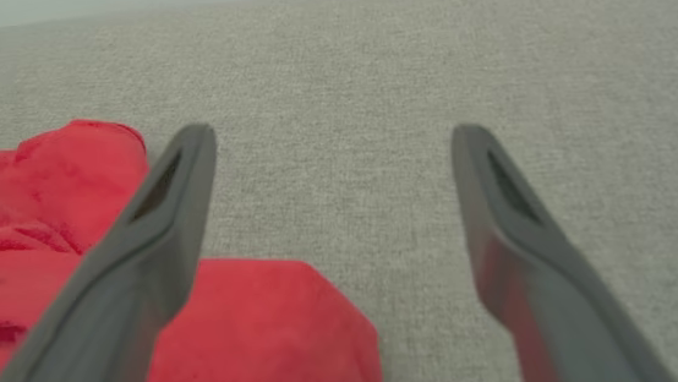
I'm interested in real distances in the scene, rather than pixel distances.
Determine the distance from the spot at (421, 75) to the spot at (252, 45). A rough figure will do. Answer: approx. 11 cm
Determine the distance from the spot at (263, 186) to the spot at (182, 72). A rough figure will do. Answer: approx. 12 cm
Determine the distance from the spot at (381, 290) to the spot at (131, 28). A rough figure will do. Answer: approx. 29 cm
